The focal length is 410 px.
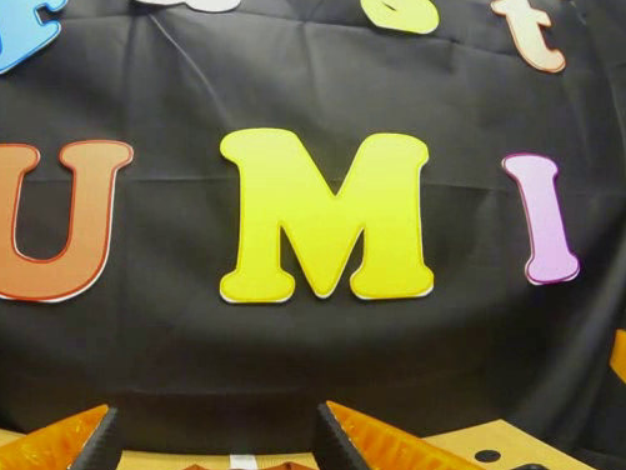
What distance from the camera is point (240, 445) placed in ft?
1.978

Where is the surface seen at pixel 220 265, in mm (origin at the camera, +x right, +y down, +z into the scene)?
(-134, 51, 570)

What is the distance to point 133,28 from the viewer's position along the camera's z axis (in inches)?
22.71

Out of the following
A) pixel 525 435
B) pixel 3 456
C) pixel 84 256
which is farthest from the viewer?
pixel 525 435

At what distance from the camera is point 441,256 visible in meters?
0.638

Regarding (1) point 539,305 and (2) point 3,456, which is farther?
(1) point 539,305

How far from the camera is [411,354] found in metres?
0.619

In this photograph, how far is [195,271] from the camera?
1.841 ft

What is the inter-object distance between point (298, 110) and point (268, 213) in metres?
0.200

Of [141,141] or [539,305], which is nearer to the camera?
[141,141]

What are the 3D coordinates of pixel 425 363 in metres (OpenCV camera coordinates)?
(0.199, 0.239, 0.629)

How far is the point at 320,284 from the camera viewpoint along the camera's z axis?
0.597m

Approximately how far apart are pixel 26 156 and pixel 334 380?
654mm

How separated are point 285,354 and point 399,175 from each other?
1.203ft

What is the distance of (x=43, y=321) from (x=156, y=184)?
12.09 inches

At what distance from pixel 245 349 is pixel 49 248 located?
35.3cm

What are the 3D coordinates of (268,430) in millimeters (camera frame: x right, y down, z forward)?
(-61, 378, 606)

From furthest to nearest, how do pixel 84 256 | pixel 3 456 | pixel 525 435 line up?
pixel 525 435 → pixel 84 256 → pixel 3 456

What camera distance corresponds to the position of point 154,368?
1.770ft

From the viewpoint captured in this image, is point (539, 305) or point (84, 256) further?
point (539, 305)

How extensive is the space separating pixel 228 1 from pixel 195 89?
0.236 meters

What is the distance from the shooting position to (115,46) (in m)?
0.568

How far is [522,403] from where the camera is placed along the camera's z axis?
71.8 cm
